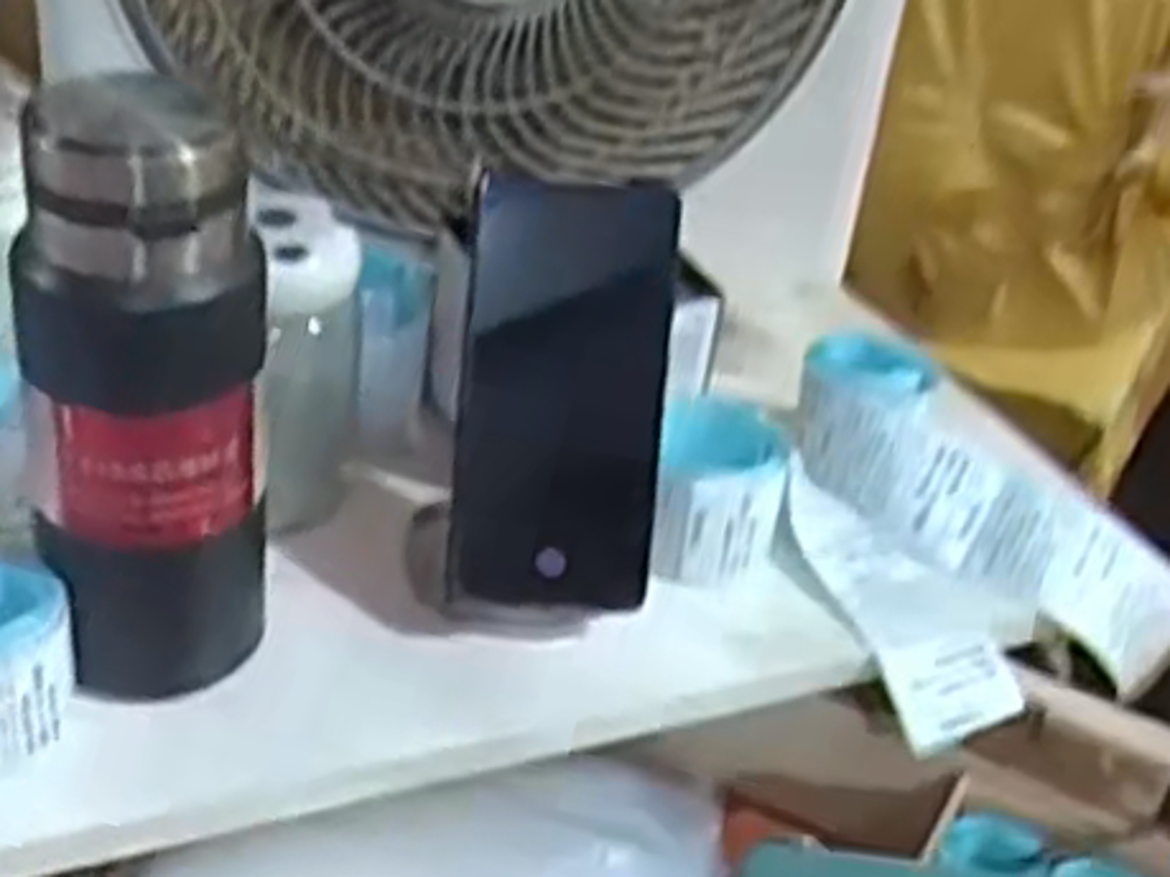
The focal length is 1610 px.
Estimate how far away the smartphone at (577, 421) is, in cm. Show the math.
Edges: (577, 185), (544, 608)
True size across the view ≈ 15.9 cm
Apparent size = √((577 - 544)² + (608 - 185)²) = 424 px
Depth = focal length · true size / apparent size = 1610 · 15.9 / 424 = 60.4 cm
